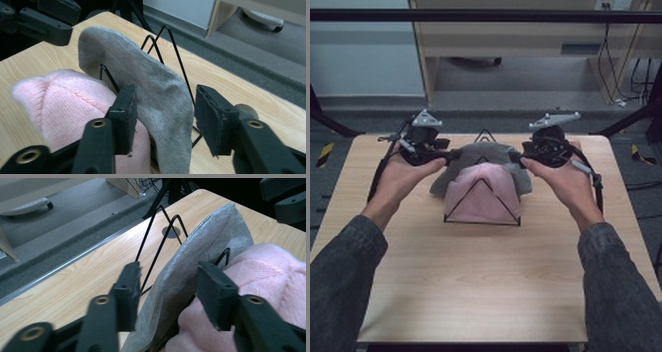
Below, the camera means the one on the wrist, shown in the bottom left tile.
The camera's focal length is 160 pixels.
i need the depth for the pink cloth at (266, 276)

10.8 cm

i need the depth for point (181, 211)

46.4 cm

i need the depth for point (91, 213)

144.3 cm

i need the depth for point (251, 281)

11.3 cm

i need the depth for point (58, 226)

134.4 cm

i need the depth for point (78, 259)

112.2 cm

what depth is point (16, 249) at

119.6 cm

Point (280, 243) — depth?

38.1 cm

